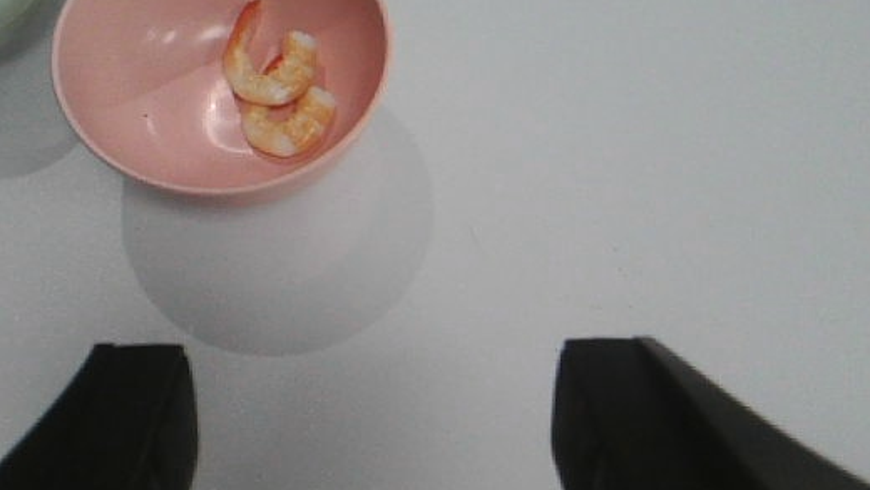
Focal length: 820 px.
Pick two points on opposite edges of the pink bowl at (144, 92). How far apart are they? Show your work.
Physical span ≈ 13.2 cm
Opposite edges: (55, 31), (384, 78)
Span in pixels = √((384 - 55)² + (78 - 31)²) = 332 px
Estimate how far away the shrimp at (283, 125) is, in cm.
36.4
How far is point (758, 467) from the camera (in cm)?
8.0
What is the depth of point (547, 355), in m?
0.34
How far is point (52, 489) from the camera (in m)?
0.08
